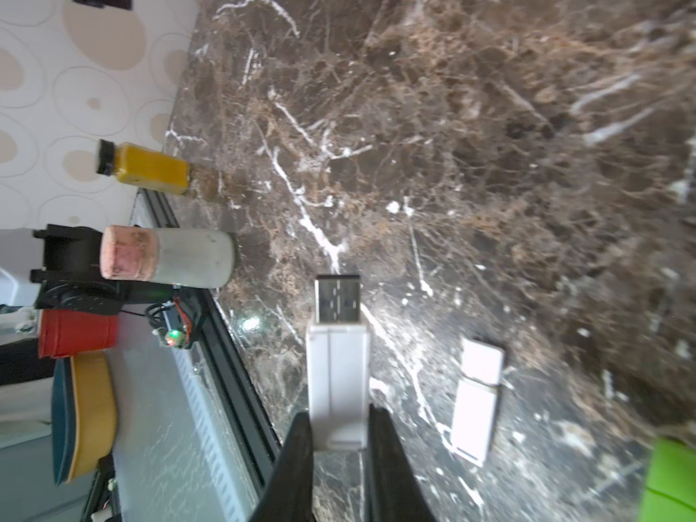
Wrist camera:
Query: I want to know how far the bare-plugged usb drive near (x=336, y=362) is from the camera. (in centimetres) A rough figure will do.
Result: About 8 cm
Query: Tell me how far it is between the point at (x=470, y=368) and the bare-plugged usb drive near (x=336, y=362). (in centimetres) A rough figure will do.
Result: About 10 cm
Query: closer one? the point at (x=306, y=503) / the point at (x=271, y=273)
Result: The point at (x=306, y=503)
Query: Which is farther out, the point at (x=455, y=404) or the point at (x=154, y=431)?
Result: The point at (x=154, y=431)
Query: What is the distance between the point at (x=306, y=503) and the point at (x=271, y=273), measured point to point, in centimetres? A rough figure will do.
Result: About 23 cm
